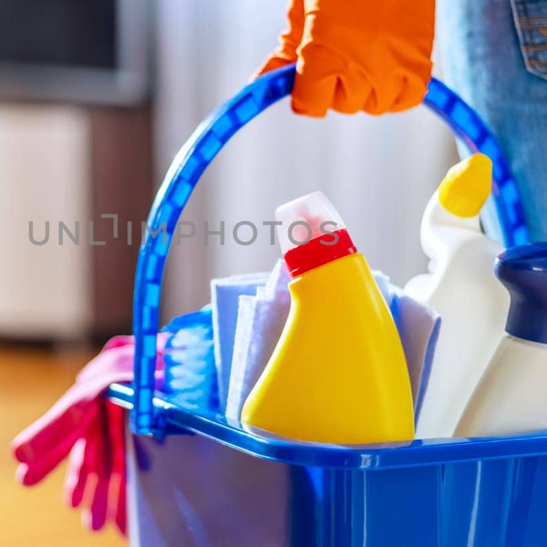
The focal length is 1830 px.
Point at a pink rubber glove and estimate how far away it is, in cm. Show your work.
Position in the image: (85, 438)
Edge pixels: (71, 506), (111, 339)
Size in the image = sqrt((111 - 71)^2 + (506 - 339)^2) = 172 px
Physical size: about 11.7 cm
Distance = focal length * physical size / size in the image = 1830 * 11.7 / 172 = 124.5 cm
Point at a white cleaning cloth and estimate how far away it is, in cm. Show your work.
Position in the image: (256, 335)
Edge pixels: (228, 417), (281, 262)
Size in the image = sqrt((281 - 228)^2 + (417 - 262)^2) = 164 px
Physical size: about 10.0 cm
Distance = focal length * physical size / size in the image = 1830 * 10.0 / 164 = 111.6 cm
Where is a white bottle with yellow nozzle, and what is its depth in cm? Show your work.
Position in the image: (459, 293)
Edge pixels: (450, 436), (469, 157)
Size in the image = sqrt((469 - 450)^2 + (436 - 157)^2) = 280 px
Physical size: about 17.4 cm
Distance = focal length * physical size / size in the image = 1830 * 17.4 / 280 = 113.7 cm
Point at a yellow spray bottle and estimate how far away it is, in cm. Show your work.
Position in the image: (332, 341)
Edge pixels: (313, 193), (343, 443)
Size in the image = sqrt((343 - 313)^2 + (443 - 193)^2) = 252 px
Physical size: about 14.4 cm
Distance = focal length * physical size / size in the image = 1830 * 14.4 / 252 = 104.6 cm
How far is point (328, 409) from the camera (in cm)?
103.5
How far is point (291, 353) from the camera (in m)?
1.055
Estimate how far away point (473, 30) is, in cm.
121.2
